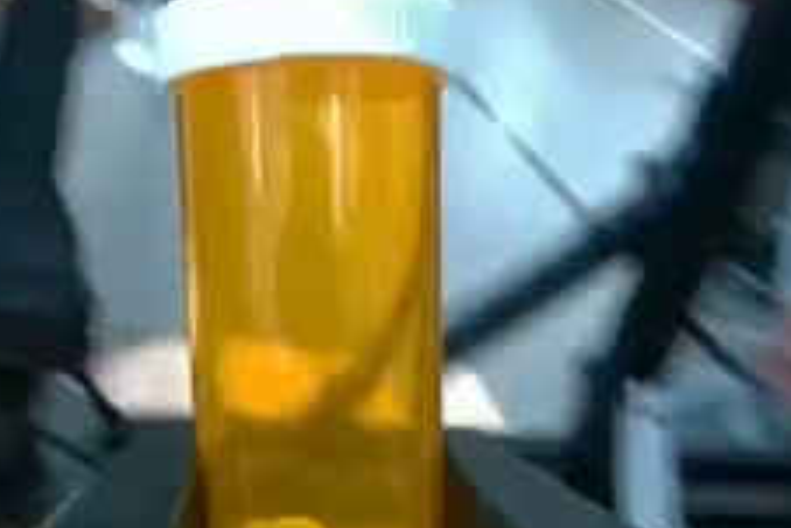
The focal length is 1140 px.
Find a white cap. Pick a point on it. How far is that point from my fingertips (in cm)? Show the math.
Where the fingertips would meet: at (335, 483), depth ≈ 11.0 cm
White cap: at (299, 15), depth ≈ 9.3 cm
Ahead = object depth − fingertip depth = 9.3 − 11.0 = -1.7 cm
Right of the fingertips ≈ -0.4 cm
Down from the fingertips ≈ -4.1 cm
Straight-line distance = √(ahead² + right² + down²) = √((-1.7)² + (-0.4)² + (-4.1)²) = 4.5 cm
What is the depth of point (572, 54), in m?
4.232
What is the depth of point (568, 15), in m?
4.669
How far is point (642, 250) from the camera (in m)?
0.613
